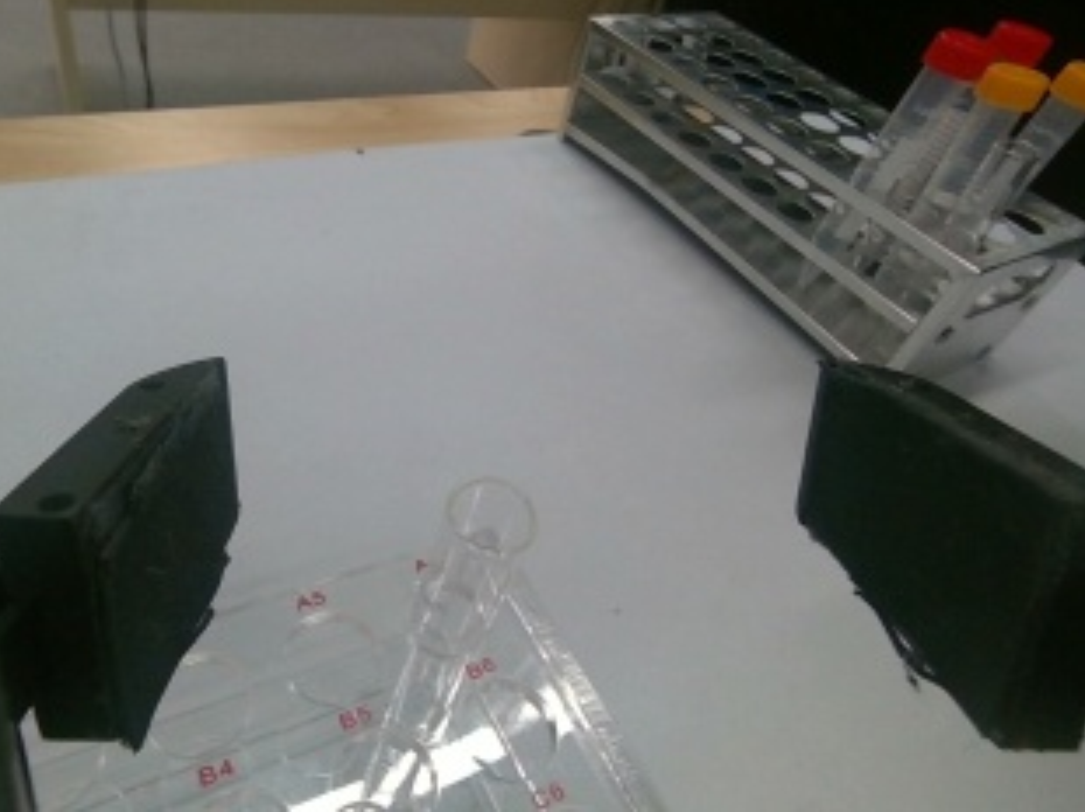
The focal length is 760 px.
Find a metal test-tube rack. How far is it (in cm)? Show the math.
Position in the image: (680, 120)
Edges: (577, 70), (1018, 322)
Size in the image = √((1018 - 577)² + (322 - 70)²) = 508 px
Physical size ≈ 25.6 cm
Distance from the camera = focal length × physical size / size in the image = 760 × 25.6 / 508 = 38.3 cm
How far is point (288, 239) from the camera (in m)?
0.348
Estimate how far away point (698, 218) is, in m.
0.390
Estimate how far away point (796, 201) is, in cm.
35.9
